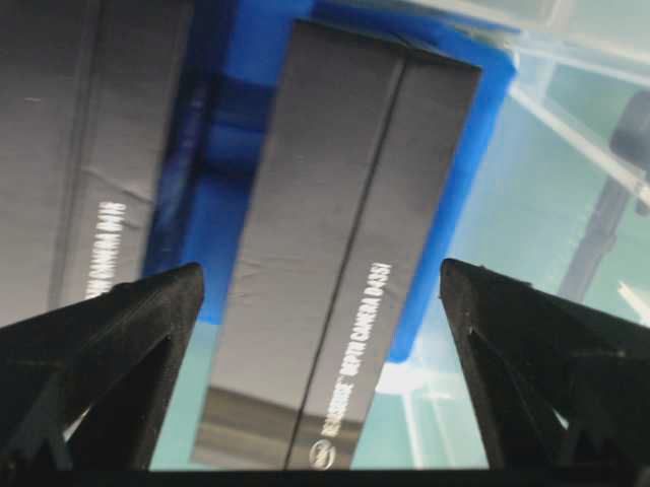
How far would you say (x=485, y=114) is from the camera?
0.256 metres

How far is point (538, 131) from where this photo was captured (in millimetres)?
219

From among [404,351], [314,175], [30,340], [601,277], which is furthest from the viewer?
[404,351]

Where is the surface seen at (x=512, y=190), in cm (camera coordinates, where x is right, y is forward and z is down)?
(6.7, 23.1, -2.2)

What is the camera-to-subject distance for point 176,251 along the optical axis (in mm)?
260

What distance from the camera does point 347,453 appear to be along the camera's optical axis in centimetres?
21.4

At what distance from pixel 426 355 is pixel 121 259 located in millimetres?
147

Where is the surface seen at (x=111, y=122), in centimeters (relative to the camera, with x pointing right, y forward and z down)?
(-5.7, 17.9, -3.5)

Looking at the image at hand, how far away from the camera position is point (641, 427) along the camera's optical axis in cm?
7.8

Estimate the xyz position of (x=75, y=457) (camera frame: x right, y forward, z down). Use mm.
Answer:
(-43, 116, 36)

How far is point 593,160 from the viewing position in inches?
6.98

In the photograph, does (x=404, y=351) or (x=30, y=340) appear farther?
(x=404, y=351)

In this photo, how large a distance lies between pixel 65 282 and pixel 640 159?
0.159 meters

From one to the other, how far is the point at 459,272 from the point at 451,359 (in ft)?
0.391

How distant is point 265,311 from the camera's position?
19.8 centimetres

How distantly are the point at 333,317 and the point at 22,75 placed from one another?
109 mm

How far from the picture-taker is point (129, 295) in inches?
4.84

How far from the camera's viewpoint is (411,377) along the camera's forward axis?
0.991ft

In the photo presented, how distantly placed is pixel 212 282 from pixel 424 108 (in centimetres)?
14.5

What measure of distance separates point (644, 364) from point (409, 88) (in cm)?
10.6

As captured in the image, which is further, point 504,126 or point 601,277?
point 504,126

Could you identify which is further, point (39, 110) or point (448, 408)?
point (448, 408)

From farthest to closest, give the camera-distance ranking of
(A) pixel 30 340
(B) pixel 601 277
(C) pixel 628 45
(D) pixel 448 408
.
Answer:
(D) pixel 448 408
(B) pixel 601 277
(C) pixel 628 45
(A) pixel 30 340
